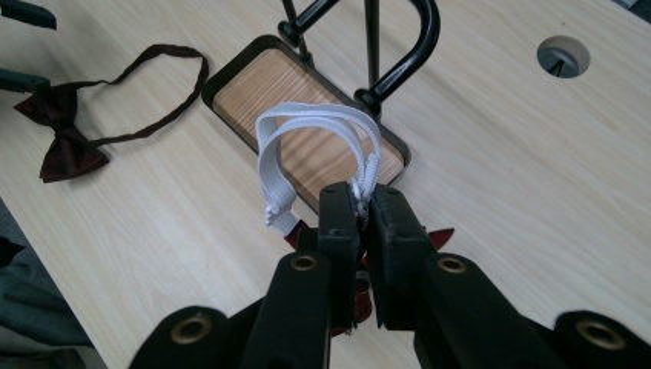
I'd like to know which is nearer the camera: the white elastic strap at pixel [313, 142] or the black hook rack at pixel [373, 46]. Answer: The black hook rack.
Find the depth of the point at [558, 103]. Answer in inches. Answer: 12.6in.
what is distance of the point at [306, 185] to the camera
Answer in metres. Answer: 0.314m.
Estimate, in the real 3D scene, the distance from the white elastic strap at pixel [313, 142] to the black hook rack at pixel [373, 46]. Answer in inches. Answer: 5.3in.
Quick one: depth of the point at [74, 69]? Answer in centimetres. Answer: 38.8cm.
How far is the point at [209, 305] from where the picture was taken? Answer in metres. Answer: 0.303m.
